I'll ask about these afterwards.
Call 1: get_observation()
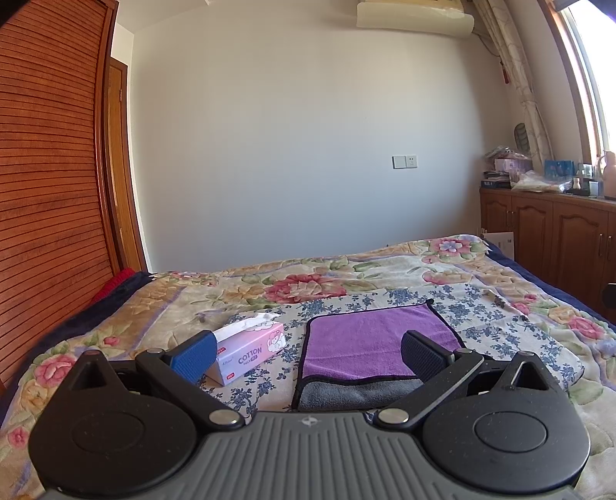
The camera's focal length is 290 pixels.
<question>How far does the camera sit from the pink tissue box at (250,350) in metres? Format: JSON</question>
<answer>{"estimate_m": 0.462}</answer>
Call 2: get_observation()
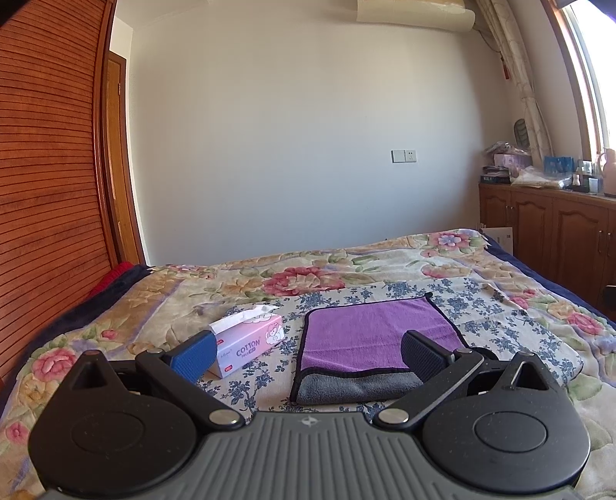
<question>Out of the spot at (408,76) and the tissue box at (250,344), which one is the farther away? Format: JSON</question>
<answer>{"estimate": "spot at (408,76)"}</answer>
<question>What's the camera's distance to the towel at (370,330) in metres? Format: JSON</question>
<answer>{"estimate_m": 0.524}</answer>
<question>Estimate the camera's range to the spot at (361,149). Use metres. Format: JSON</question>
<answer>{"estimate_m": 1.730}</answer>
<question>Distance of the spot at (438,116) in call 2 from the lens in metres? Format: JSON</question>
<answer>{"estimate_m": 1.644}</answer>
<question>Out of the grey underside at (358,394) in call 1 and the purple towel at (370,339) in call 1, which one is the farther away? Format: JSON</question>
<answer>{"estimate": "purple towel"}</answer>
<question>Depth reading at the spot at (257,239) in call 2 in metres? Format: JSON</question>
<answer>{"estimate_m": 1.897}</answer>
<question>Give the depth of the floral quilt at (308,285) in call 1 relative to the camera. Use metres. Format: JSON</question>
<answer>{"estimate_m": 0.943}</answer>
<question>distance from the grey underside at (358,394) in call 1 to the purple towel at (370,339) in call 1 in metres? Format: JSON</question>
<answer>{"estimate_m": 0.174}</answer>
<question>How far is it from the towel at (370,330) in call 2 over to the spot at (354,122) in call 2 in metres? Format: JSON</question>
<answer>{"estimate_m": 1.568}</answer>
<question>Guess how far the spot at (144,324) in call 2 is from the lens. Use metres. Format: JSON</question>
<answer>{"estimate_m": 0.644}</answer>
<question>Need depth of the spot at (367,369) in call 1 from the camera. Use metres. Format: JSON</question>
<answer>{"estimate_m": 0.427}</answer>
